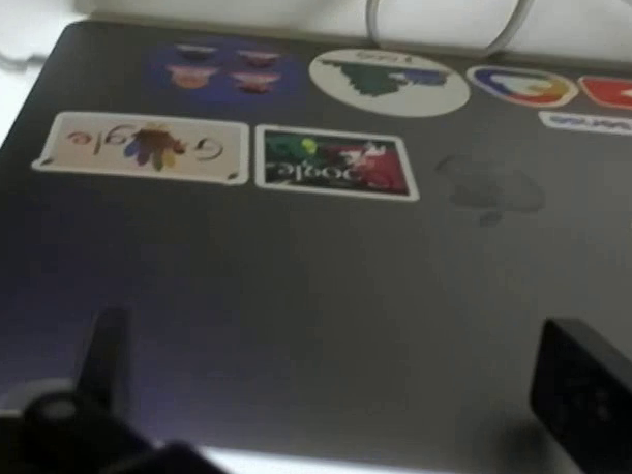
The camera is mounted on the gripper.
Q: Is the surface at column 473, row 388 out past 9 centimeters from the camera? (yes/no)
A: Yes
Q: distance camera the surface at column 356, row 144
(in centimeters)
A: 25.6 centimeters, roughly.
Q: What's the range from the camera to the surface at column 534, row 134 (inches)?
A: 11.1 inches, roughly.
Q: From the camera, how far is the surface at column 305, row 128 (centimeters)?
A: Looks like 25.8 centimeters.
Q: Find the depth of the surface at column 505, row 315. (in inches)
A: Approximately 7.8 inches.
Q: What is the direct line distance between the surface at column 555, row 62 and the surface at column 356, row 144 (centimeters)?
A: I get 12.9 centimeters.
